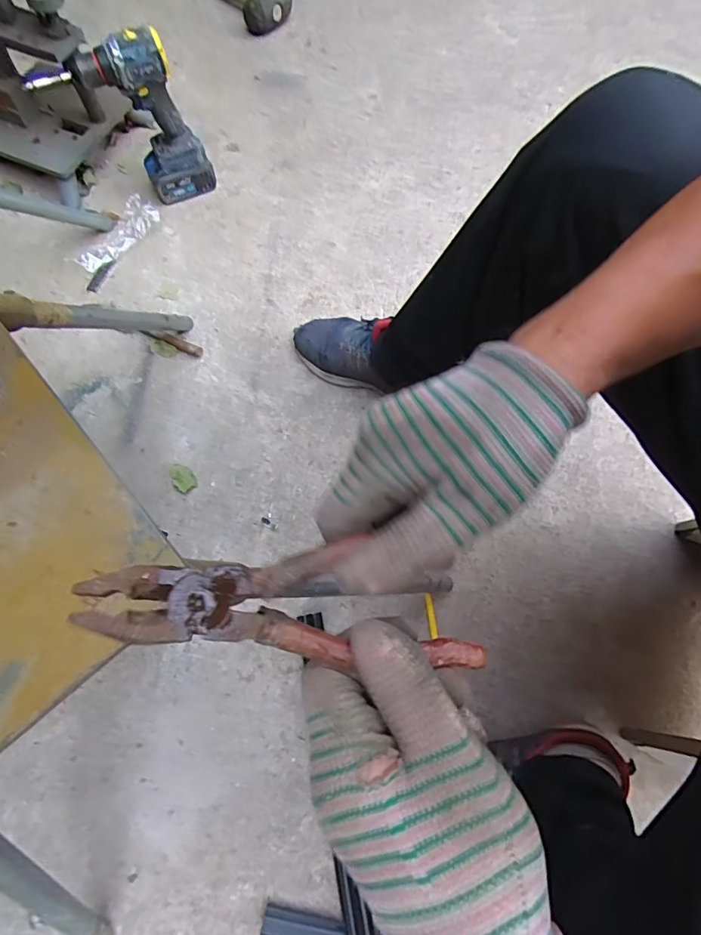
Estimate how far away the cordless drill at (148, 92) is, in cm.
79.9
